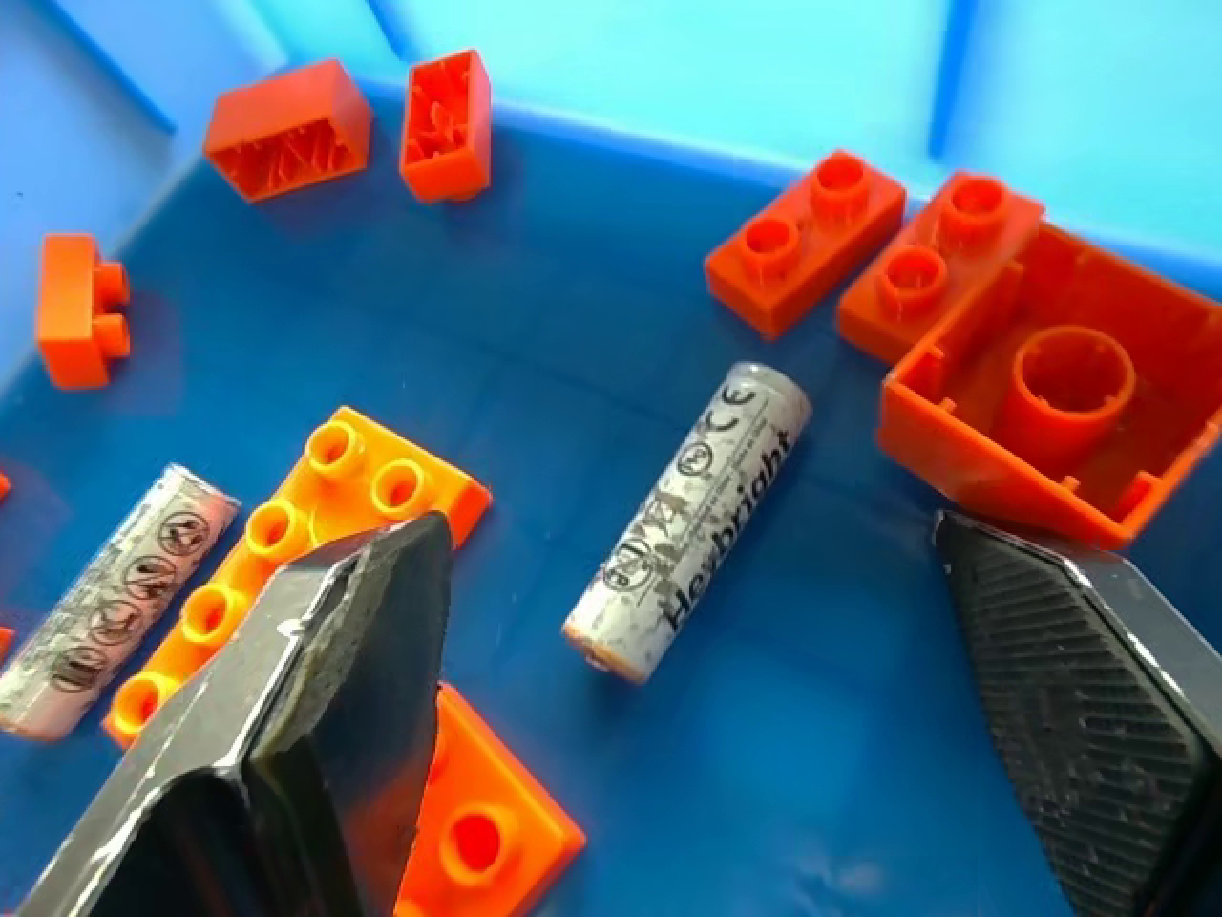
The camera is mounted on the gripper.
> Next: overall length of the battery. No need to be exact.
2in
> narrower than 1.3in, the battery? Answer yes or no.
yes
